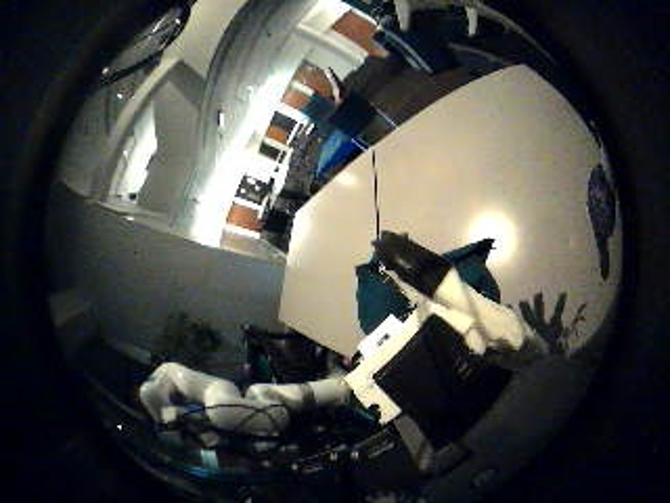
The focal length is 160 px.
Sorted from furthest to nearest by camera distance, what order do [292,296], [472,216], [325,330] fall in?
[292,296] > [325,330] > [472,216]

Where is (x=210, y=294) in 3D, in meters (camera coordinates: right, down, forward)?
(-1.560, 0.590, 1.629)

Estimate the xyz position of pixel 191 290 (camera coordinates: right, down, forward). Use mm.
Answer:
(-1765, 528, 1493)

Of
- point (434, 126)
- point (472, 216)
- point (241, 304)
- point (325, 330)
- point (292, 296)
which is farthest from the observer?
point (241, 304)

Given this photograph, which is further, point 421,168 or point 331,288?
point 331,288

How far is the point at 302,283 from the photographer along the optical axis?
0.86 meters

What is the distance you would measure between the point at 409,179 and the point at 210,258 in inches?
84.71

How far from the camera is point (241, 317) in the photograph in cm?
184.1

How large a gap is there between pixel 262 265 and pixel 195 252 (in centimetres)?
88.1

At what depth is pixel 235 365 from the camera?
1729mm

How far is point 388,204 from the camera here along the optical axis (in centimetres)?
49.0

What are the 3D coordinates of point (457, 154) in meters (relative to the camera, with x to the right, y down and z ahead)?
(0.326, -0.248, 0.312)

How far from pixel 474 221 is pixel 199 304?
8.183 ft

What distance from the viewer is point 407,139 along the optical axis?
19.03 inches

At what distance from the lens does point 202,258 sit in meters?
1.58

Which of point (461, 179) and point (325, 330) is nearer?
point (461, 179)

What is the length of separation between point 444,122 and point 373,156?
333 millimetres

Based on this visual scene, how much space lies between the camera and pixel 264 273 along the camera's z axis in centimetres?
202.5

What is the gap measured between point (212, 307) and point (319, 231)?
187.0 centimetres

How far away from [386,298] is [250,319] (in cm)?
223.2

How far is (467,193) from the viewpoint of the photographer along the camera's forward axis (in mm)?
281

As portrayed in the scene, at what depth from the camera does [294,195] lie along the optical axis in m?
2.19

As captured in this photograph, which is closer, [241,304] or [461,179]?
[461,179]
